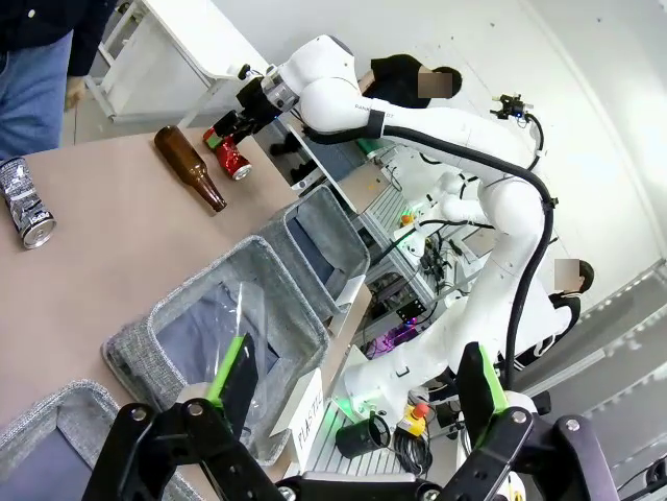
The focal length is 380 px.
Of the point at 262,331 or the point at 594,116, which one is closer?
the point at 262,331

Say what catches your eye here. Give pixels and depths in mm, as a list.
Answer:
- red can (231, 157): 803 mm
- silver can (23, 201): 367 mm

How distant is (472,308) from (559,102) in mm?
2399

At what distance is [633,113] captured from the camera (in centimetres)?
202.2

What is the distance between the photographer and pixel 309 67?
0.653 m

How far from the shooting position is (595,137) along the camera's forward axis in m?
2.218

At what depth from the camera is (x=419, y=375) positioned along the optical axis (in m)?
0.821

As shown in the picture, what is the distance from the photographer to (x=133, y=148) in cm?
64.4

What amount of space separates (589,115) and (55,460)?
317.2 centimetres

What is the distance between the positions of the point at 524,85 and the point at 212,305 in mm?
2707

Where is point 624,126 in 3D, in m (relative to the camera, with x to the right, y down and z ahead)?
(2.245, -0.991, 2.090)

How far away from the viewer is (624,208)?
2310 millimetres

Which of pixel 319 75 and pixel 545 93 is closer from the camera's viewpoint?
pixel 319 75

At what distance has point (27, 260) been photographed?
37.1cm

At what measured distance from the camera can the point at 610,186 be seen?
230.5 centimetres

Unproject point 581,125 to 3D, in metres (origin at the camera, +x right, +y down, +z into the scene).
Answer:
(1.880, -0.980, 2.232)

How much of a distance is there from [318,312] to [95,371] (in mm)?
376

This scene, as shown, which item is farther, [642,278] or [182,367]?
[642,278]
